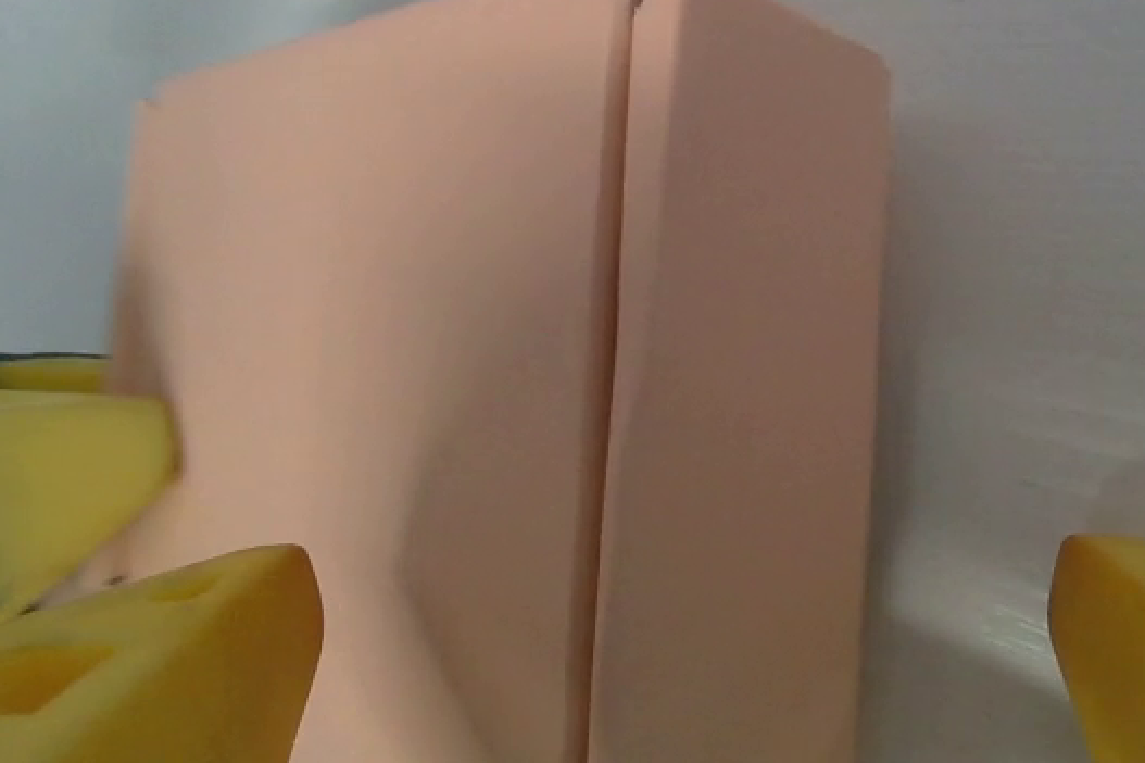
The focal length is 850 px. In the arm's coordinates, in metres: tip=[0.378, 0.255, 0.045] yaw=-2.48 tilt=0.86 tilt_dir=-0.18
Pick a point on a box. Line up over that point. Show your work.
Box: at (494, 394)
Where the gripper would land: (683, 582)
Gap right in the image ≈ -0.010 m
Gap up in the image ≈ 0.021 m
Image right, in the arm's axes = (cos(yaw), sin(yaw)) = (cos(-2.48), sin(-2.48)) = (-0.789, -0.614)
Image up, in the arm's axes = (-sin(yaw), cos(yaw)) = (0.614, -0.789)
Move = gap right × image right + gap up × image up = -0.010 × (-0.789, -0.614) + 0.021 × (0.614, -0.789) = (0.021, -0.010) m
Goal = tip + move = (0.378, 0.255) + (0.021, -0.010) = (0.399, 0.245) m
Distance to move = √(0.021² + (-0.010)²) = 0.023 m
Already lined up (within 0.02 m)? 0.023 ≥ 0.02, so no
